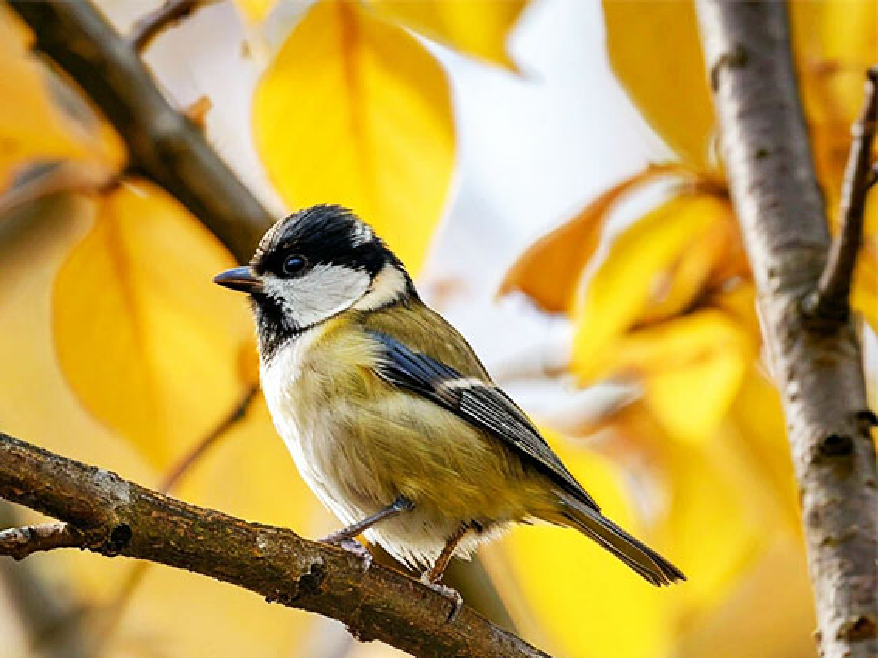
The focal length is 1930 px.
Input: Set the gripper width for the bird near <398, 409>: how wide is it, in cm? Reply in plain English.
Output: Width-wise, the bird near <398, 409> comes in at 5.3 cm.
